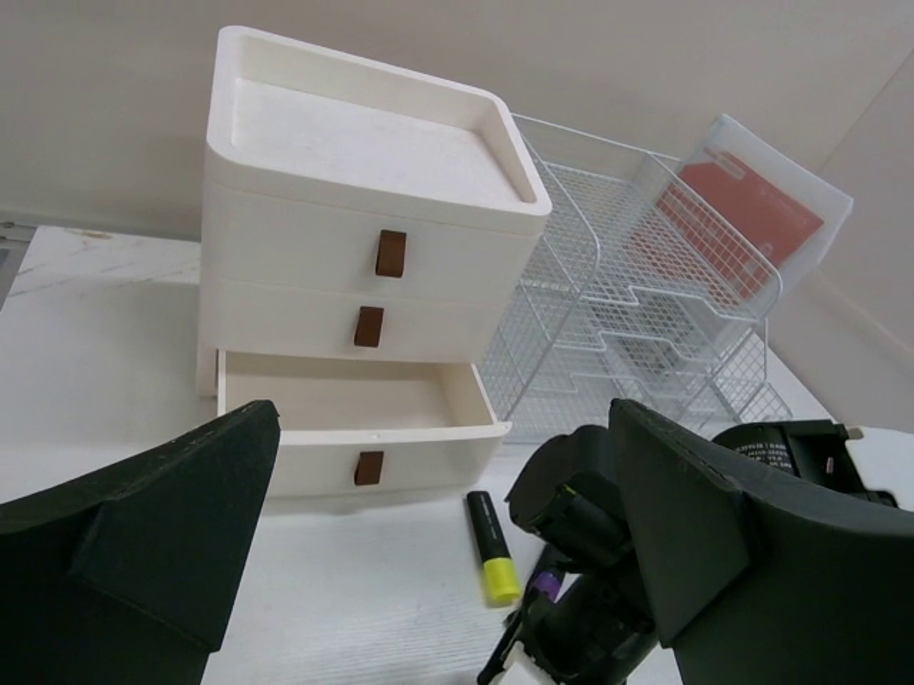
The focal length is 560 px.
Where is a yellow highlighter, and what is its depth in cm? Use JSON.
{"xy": [503, 585], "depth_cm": 47.0}
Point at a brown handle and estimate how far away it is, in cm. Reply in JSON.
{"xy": [392, 243], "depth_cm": 42.5}
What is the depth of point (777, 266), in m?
0.64
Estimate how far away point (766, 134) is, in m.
0.83
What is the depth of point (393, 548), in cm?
47.7
